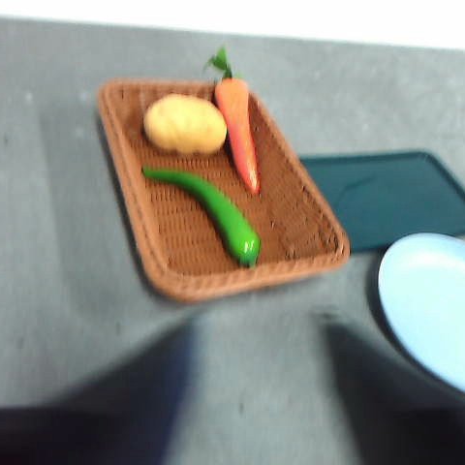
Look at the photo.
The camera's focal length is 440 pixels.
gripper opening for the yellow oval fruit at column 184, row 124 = 6.5 centimeters.
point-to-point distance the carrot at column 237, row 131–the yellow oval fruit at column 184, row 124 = 6.4 centimeters.
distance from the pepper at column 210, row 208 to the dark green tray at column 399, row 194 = 28.7 centimeters.
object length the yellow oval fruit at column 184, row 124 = 9.1 centimeters.
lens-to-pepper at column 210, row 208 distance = 44.6 centimeters.
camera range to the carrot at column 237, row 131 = 50.9 centimeters.
